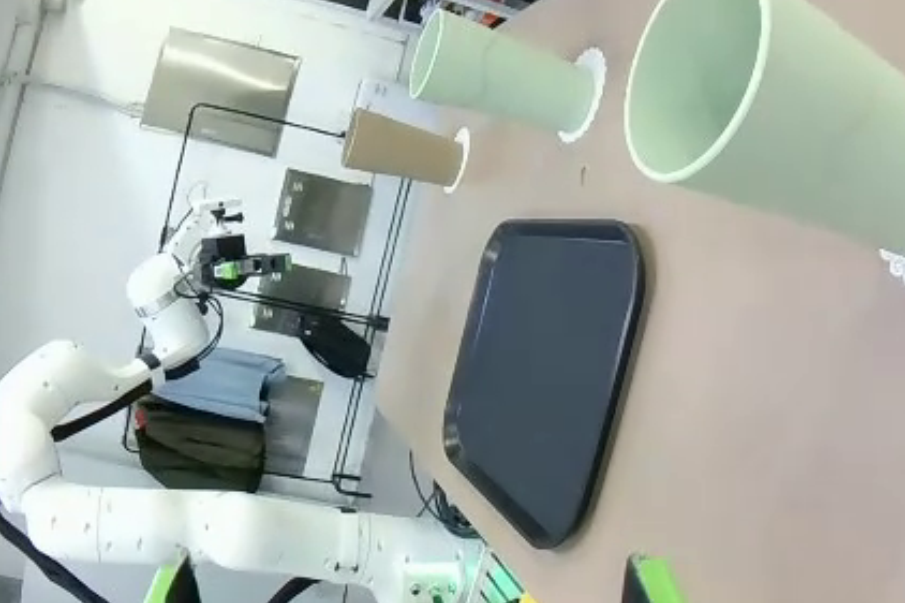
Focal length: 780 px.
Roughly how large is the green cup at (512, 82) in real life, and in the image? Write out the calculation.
Physical size ≈ 17.3 cm
Edge pixels: (415, 50), (592, 109)
Size in the image = √((592 - 415)² + (109 - 50)²) = 187 px
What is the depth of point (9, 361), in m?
3.894
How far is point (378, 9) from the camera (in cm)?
350.1
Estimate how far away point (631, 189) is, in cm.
58.3
